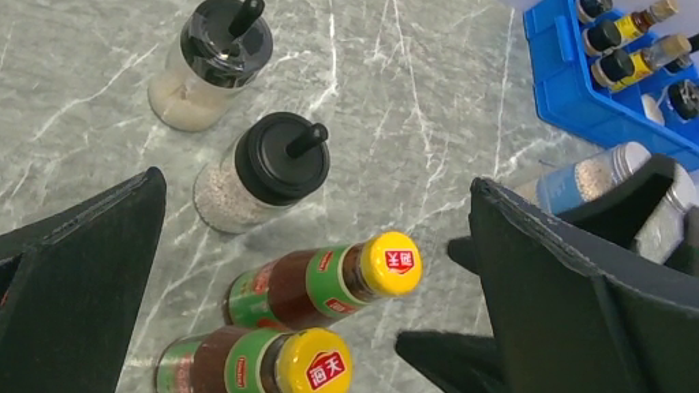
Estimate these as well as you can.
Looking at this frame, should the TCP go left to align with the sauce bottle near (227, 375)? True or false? true
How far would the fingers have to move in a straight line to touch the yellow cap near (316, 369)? 0.119 metres
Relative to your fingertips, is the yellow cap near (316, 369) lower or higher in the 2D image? lower
